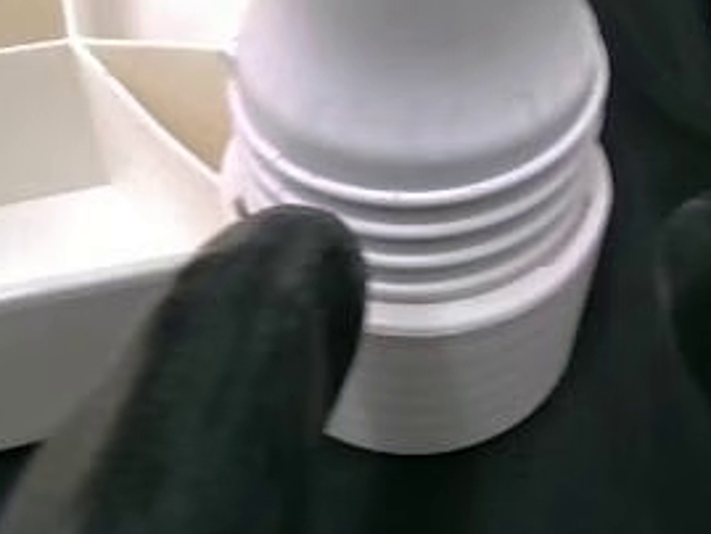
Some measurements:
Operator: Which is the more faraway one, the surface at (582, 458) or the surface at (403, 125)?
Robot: The surface at (582, 458).
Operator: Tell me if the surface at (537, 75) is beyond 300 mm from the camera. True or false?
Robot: False.
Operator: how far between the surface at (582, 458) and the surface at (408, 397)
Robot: 28 mm.
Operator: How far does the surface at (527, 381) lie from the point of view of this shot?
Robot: 137 mm.
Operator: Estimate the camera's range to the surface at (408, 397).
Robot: 132 mm.
